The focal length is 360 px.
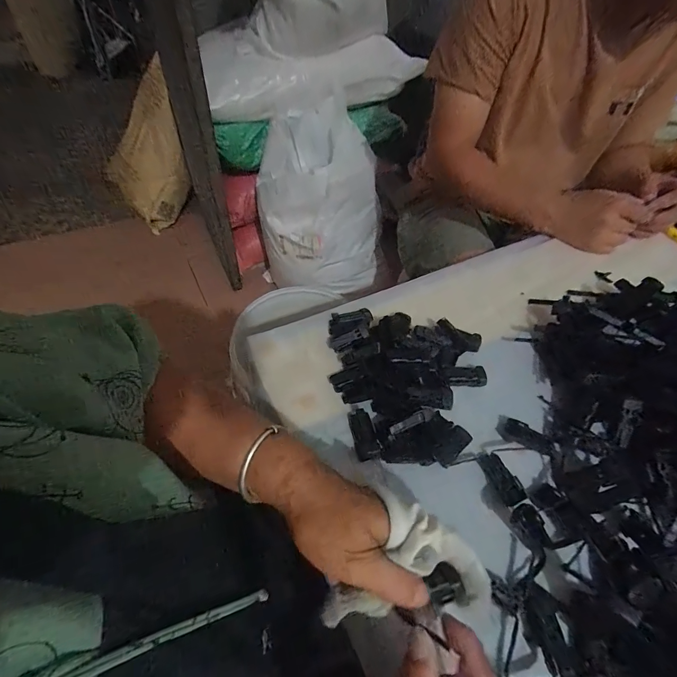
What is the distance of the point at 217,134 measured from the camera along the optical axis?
0.951m

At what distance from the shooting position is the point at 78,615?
153 mm

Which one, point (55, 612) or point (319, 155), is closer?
point (55, 612)

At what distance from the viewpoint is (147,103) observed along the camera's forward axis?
45.77 inches

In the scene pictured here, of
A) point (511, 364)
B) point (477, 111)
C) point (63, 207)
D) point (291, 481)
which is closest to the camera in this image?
point (291, 481)

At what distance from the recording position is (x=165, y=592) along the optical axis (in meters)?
0.194

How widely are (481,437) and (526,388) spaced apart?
0.308ft

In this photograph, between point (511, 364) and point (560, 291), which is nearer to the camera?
point (511, 364)

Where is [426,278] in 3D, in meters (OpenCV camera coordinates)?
(0.122, -0.083, 0.498)

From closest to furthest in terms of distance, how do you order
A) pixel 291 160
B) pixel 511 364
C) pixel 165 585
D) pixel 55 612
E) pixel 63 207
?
pixel 55 612, pixel 165 585, pixel 511 364, pixel 291 160, pixel 63 207

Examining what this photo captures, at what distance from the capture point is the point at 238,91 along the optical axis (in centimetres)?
91.6

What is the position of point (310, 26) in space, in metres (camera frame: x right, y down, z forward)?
(-0.069, -0.774, 0.884)

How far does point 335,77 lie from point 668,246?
881 millimetres

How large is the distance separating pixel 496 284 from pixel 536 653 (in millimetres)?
400

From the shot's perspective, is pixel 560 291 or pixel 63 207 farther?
pixel 63 207

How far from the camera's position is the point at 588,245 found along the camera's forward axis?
0.562 m

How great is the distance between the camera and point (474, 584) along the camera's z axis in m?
0.233

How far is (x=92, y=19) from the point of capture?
1941 millimetres

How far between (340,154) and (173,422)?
3.146 ft

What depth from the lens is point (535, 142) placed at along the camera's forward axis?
705mm

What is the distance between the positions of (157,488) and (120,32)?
102.89 inches

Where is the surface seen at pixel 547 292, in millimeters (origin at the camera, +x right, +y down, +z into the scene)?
(296, -66, 506)

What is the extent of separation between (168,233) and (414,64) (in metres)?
0.970
